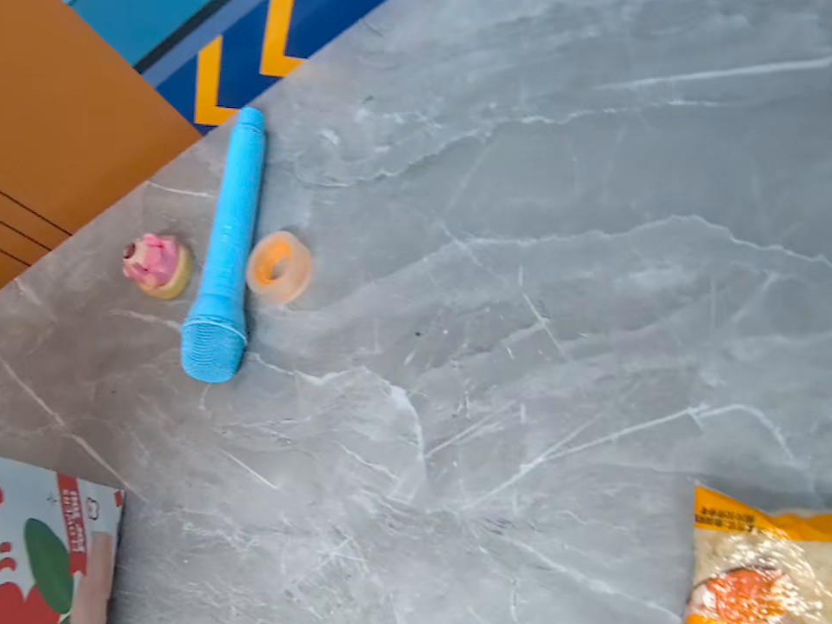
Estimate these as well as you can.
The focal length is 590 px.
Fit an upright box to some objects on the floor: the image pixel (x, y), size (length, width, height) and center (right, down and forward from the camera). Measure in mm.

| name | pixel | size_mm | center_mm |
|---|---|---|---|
| orange tape roll | [279, 268] | [49, 48, 17] | [-106, -26, 462] |

